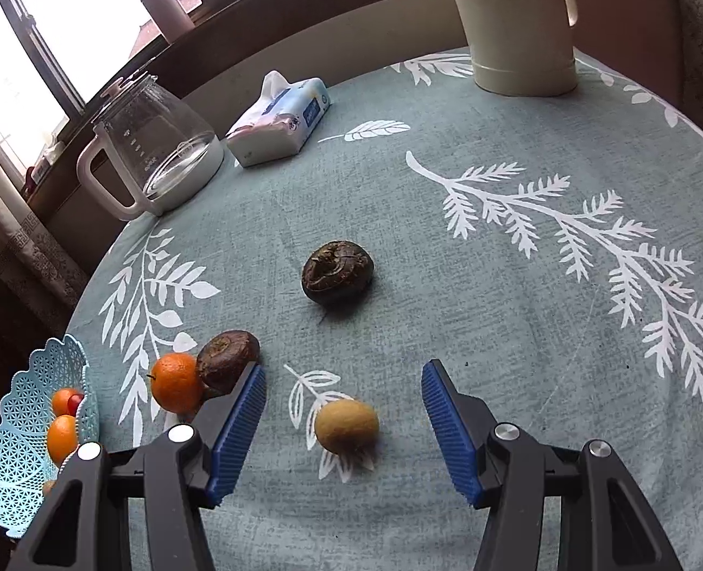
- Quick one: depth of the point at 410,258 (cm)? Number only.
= 20.0
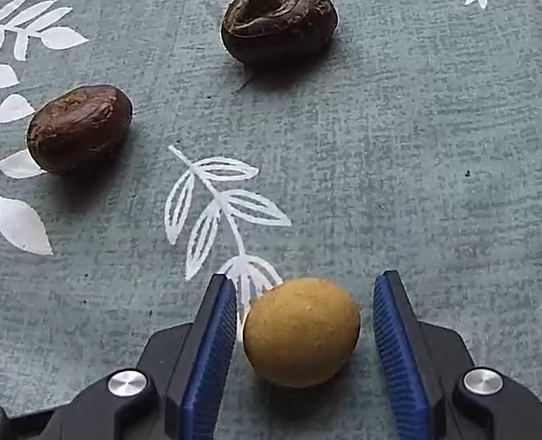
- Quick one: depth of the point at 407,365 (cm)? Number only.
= 8.8
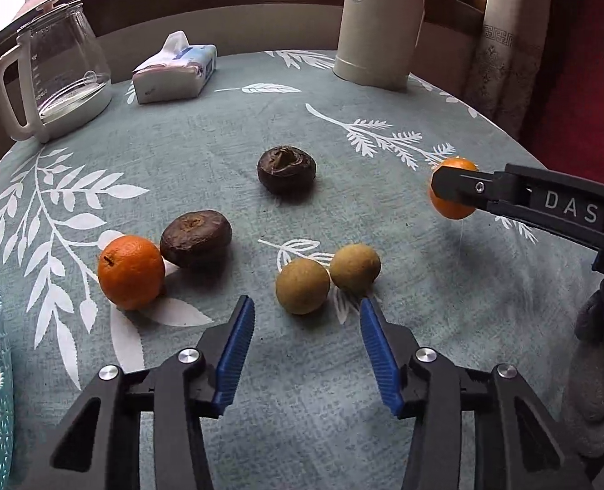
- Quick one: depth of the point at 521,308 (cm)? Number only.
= 14.5
